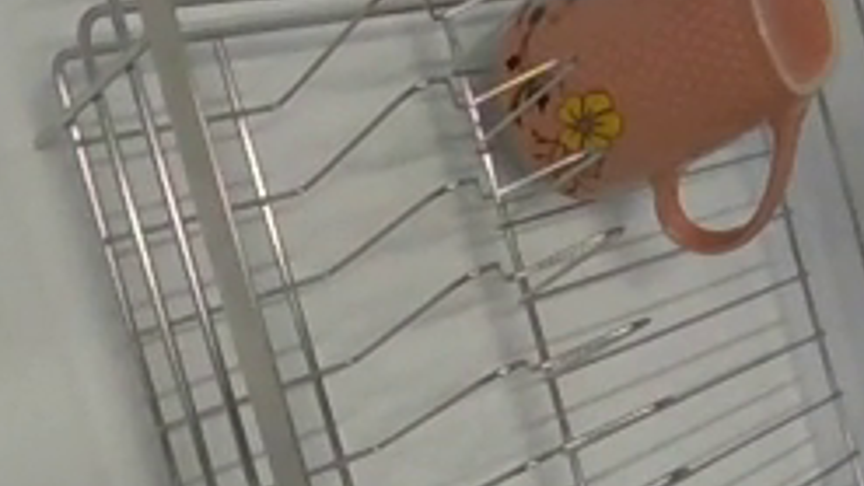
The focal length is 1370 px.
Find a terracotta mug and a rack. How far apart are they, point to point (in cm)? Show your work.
Terracotta mug: at (638, 71), depth ≈ 47.3 cm
Rack: at (421, 365), depth ≈ 52.3 cm
Offset across the image ≈ 12.2 cm
Depth offset = 52.3 − 47.3 = 5.0 cm
Distance = √(offset across the image² + depth offset²) = √(12.2² + 5.0²) = 13.2 cm
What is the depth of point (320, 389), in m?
0.49
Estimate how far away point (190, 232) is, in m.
0.47
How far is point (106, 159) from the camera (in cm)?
45.2
